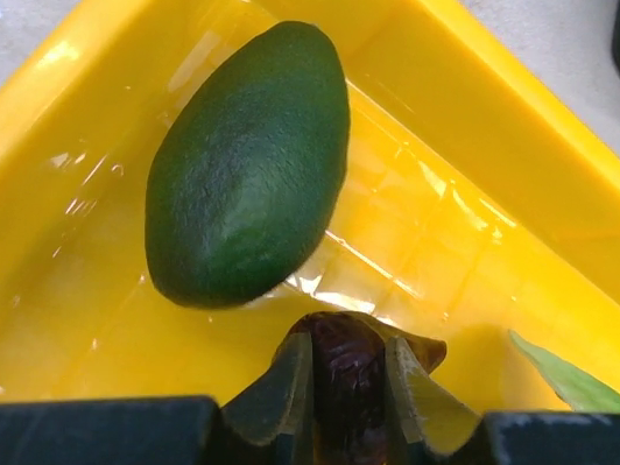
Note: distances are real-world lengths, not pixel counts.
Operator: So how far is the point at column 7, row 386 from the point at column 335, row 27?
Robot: They're about 16.0 cm apart.
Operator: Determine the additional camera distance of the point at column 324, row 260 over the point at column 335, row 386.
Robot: My estimate is 7.4 cm.
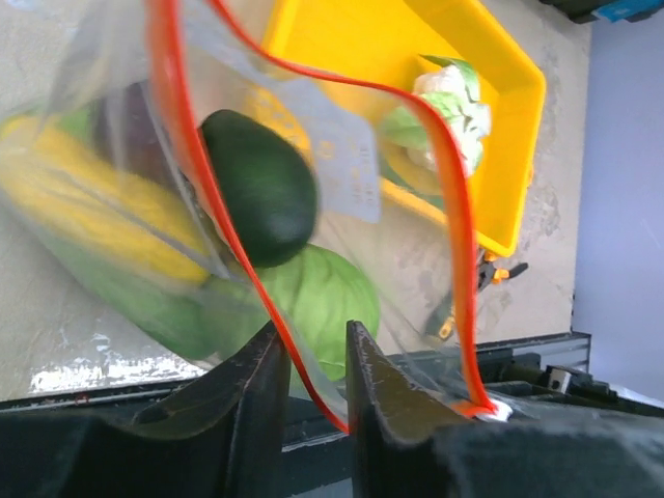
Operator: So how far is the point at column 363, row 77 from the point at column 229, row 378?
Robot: They're about 42.3 cm apart.
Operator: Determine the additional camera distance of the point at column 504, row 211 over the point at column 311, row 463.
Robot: My estimate is 11.8 cm.
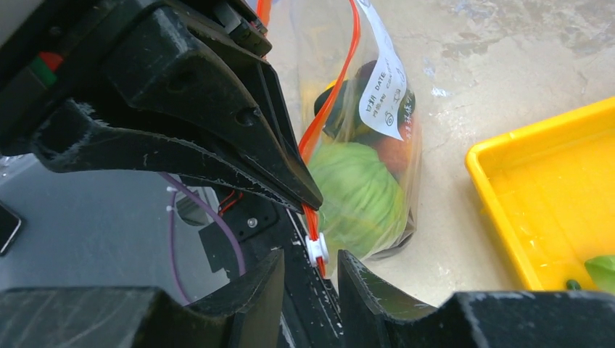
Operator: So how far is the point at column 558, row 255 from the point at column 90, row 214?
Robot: They're about 65.8 cm apart.
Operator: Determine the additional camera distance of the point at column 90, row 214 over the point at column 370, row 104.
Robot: My estimate is 27.4 cm.
